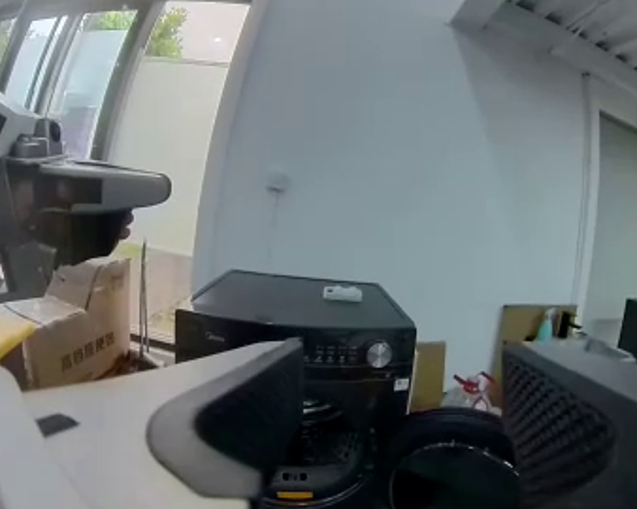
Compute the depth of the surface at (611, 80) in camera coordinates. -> around 1.13 meters
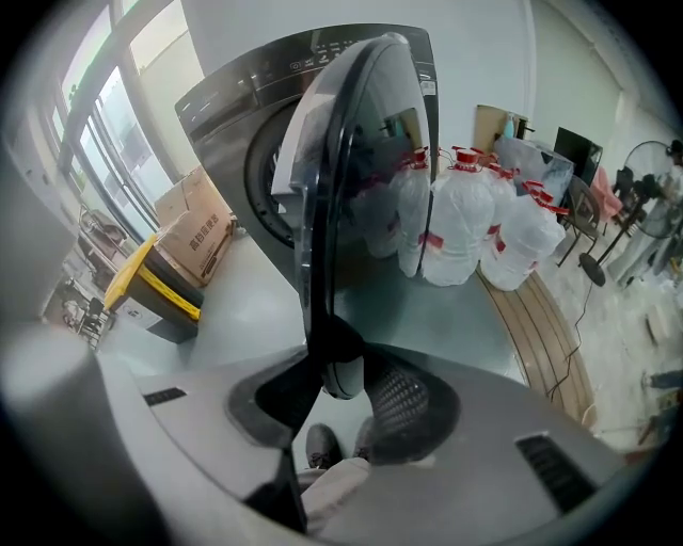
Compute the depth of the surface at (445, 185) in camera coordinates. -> around 0.42 meters
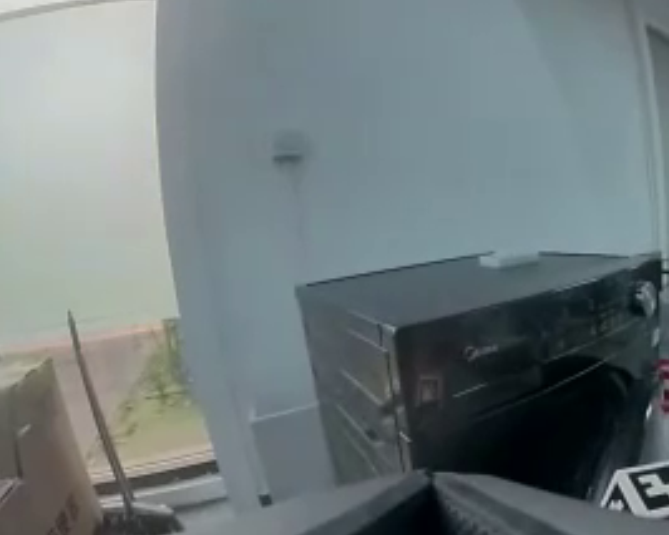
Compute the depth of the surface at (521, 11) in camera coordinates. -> around 1.38 meters
